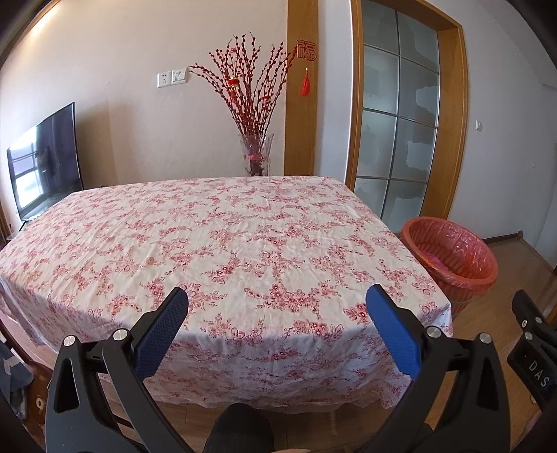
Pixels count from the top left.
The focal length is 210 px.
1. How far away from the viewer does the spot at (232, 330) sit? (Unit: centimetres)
approximately 21.0 centimetres
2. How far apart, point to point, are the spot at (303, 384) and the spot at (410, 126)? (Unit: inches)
approximately 70.2 inches
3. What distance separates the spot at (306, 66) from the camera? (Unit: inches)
approximately 33.5 inches
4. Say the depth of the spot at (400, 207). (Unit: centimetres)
approximately 166.7 centimetres
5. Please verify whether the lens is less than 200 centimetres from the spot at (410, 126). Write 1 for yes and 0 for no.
1
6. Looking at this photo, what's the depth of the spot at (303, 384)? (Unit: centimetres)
approximately 29.5 centimetres
